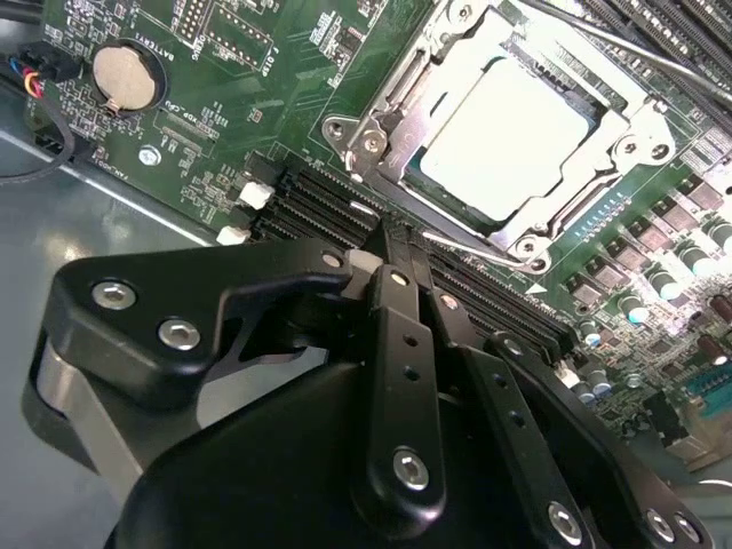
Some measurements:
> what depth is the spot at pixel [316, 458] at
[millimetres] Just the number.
66
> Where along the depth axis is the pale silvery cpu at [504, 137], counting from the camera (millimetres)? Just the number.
144
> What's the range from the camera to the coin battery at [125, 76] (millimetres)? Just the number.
144
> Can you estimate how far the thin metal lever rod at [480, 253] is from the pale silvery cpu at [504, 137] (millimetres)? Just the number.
48
